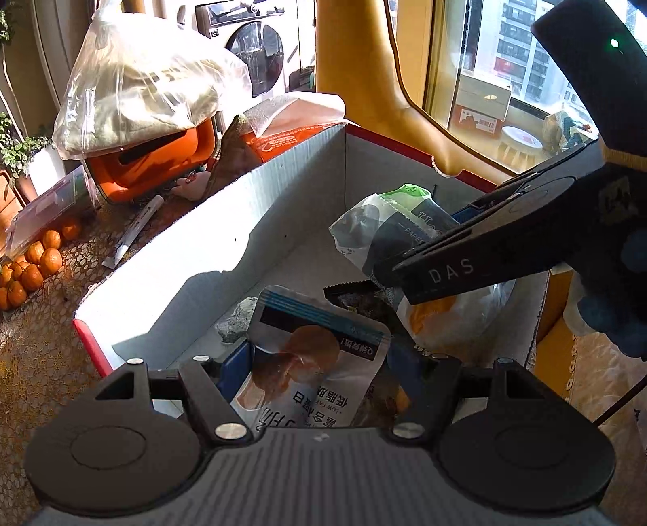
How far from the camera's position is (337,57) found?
44.7 cm

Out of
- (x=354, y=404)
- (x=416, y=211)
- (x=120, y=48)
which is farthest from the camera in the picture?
(x=120, y=48)

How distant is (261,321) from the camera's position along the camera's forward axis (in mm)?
147

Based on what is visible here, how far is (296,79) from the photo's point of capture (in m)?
1.86

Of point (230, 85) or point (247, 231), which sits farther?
point (230, 85)

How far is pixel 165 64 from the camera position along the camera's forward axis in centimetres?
26.5

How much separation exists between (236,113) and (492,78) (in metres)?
2.06

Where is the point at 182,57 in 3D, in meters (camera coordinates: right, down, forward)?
(-0.168, -0.258, 0.273)

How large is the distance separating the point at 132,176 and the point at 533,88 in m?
2.40

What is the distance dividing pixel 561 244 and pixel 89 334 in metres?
0.23

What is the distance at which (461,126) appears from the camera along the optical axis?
1742mm

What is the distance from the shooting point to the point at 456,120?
1732mm

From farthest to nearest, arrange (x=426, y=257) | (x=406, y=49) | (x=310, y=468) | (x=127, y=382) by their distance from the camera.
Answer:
(x=406, y=49) > (x=426, y=257) > (x=127, y=382) > (x=310, y=468)

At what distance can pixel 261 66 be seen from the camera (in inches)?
58.02

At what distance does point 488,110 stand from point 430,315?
206.2 cm

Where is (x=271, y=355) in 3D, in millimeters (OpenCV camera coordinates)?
(-23, 42, 142)

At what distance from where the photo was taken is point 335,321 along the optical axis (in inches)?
5.88

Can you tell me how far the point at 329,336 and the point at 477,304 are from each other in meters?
0.08

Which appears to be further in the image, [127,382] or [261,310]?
[261,310]

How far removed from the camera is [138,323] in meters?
0.18

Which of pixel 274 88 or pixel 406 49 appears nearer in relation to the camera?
pixel 406 49

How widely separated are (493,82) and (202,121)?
2.00 m

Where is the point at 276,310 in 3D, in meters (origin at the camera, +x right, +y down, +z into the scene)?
(-0.022, 0.021, 0.148)
